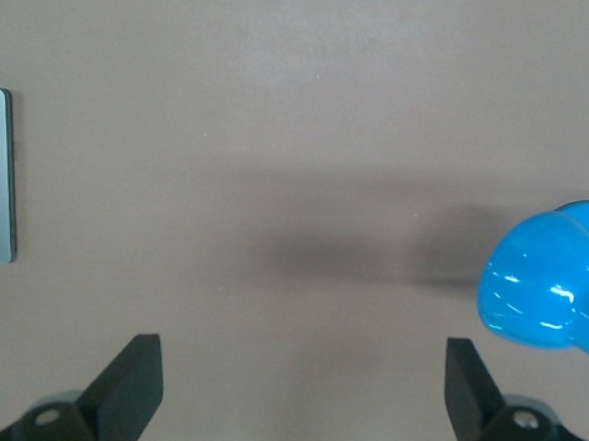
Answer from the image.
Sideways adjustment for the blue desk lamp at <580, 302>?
18.1 cm right

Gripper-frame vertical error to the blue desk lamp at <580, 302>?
5.2 cm down

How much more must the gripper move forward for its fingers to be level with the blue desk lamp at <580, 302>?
16.8 cm

